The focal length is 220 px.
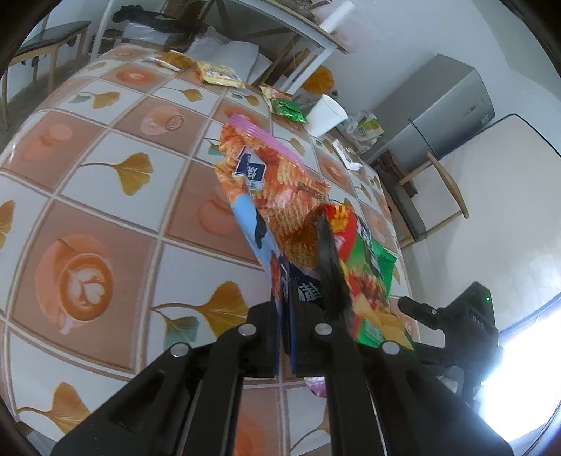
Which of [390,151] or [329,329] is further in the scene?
[390,151]

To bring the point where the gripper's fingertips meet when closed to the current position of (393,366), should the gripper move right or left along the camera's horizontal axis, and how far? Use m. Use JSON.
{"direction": "right", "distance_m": 0.038}

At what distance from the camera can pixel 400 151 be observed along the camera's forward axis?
1573 millimetres

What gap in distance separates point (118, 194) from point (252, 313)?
13.9 centimetres

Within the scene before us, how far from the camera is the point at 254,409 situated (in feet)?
0.369

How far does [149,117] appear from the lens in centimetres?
18.8

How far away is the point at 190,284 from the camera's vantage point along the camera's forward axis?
5.46 inches

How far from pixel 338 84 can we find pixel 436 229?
1598 millimetres

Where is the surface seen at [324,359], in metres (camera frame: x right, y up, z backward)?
(0.016, -0.046, -0.070)

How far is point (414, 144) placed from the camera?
4.895ft

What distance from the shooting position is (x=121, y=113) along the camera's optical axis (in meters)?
0.164

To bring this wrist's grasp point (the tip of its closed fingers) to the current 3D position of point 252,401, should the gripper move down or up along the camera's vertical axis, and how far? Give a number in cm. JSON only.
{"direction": "down", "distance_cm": 7.9}

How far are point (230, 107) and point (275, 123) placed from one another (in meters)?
0.091

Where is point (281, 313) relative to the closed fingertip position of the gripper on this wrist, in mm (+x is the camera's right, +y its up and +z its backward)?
(0, -1, 36)

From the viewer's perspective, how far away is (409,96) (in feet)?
4.611

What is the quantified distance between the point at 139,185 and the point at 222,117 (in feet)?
0.594

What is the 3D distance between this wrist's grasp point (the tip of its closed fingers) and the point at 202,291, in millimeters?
56

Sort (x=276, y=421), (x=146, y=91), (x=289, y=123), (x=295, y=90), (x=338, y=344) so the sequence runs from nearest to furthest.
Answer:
(x=338, y=344) → (x=276, y=421) → (x=146, y=91) → (x=289, y=123) → (x=295, y=90)

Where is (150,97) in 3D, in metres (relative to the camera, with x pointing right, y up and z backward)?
(-0.173, 0.183, -0.204)

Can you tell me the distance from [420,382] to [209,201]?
194 mm

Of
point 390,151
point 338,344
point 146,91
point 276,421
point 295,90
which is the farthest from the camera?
point 390,151

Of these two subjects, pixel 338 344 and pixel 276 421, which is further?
pixel 276 421

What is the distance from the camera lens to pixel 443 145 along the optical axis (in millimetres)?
1412

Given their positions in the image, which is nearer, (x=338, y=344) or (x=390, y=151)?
(x=338, y=344)

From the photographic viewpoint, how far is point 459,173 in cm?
122.4

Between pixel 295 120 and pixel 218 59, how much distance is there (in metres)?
1.082

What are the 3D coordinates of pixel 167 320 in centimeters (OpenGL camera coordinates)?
(-7.2, -5.4, -11.6)
